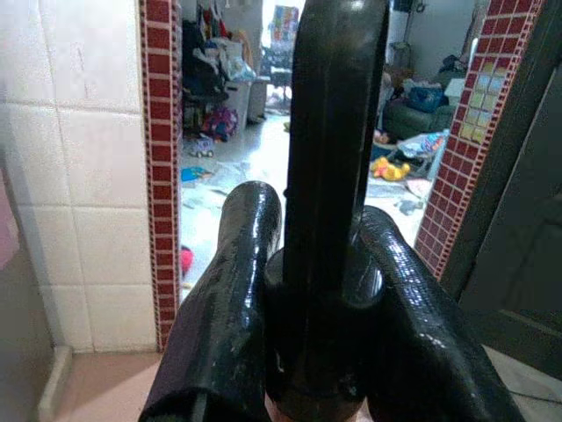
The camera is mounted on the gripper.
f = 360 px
Q: Range to the spot at (484, 25)? No need to be exact. Tell me briefly.
A: Approximately 102 centimeters.
Q: What is the distance between the camera and the spot at (494, 83)? No need to be exact. Tell me briefly.
A: Approximately 98 centimeters.
Q: Depth to the spot at (161, 331), please. No need to be exact. Tell me briefly.
A: Roughly 104 centimeters.
Q: Depth order question: does the spot at (198, 295) come after the spot at (50, 192) going away from the camera? Reply YES or NO.
A: NO
Q: Estimate the real-world distance between the spot at (198, 295) and the spot at (484, 25). No need to be exact. Tell me briefly.
A: I get 124 centimeters.
Q: Straight-line distance, the spot at (494, 83) to the spot at (285, 312)? No need to be exact. Tell me briefly.
A: My estimate is 114 centimeters.
Q: The spot at (285, 312) is it farther from camera than the spot at (478, 160)? Reply YES or NO.
A: NO
Q: Let me check the distance from the spot at (161, 331) to the spot at (478, 160). No need to be exact. Tell me briefly.
A: The distance is about 104 centimeters.
